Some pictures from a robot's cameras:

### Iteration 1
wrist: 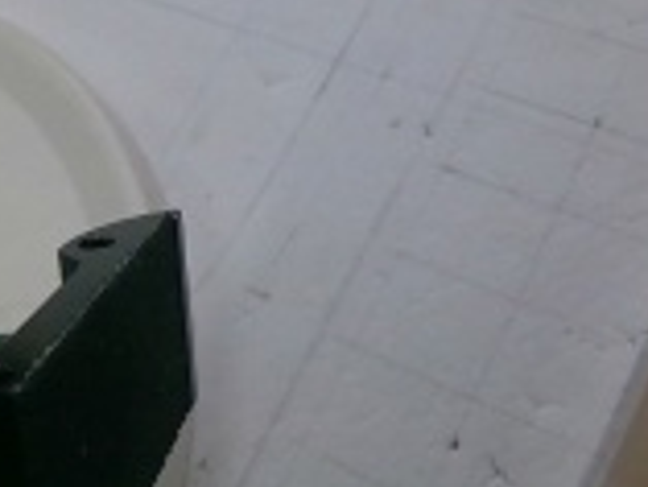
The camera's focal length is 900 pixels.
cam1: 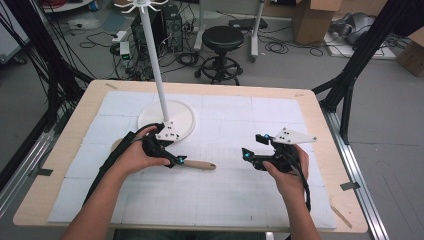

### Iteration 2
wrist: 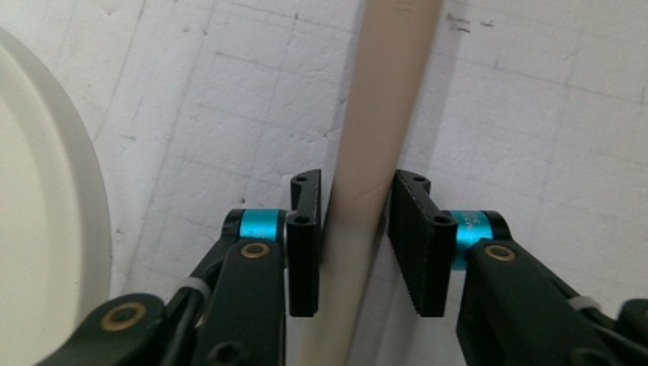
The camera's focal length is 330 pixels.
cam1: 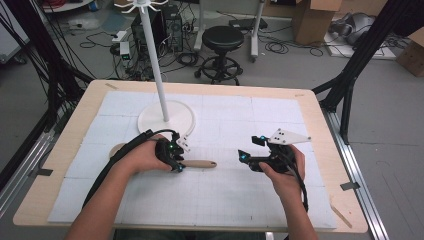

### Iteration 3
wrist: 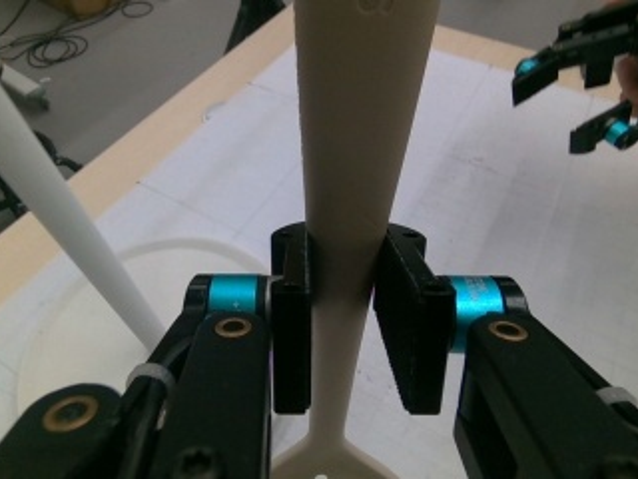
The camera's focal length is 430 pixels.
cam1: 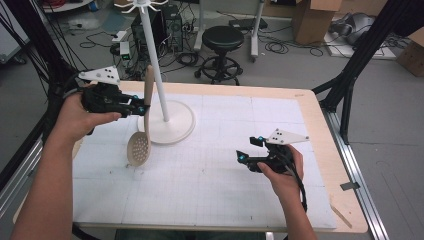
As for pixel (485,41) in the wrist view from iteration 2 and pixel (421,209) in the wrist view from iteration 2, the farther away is pixel (485,41) in the wrist view from iteration 2.
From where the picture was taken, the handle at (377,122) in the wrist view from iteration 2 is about 91 mm away.
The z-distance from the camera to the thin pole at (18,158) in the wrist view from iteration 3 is 160 mm.
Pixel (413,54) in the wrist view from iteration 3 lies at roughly 67 mm from the camera.
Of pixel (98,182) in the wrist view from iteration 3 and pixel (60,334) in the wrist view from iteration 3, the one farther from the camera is pixel (98,182) in the wrist view from iteration 3.
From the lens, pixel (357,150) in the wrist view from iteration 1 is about 181 mm away.
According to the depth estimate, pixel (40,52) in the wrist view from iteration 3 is 1695 mm from the camera.
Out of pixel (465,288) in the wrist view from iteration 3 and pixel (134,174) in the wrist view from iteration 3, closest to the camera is pixel (465,288) in the wrist view from iteration 3.
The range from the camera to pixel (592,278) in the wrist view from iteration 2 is 106 mm.
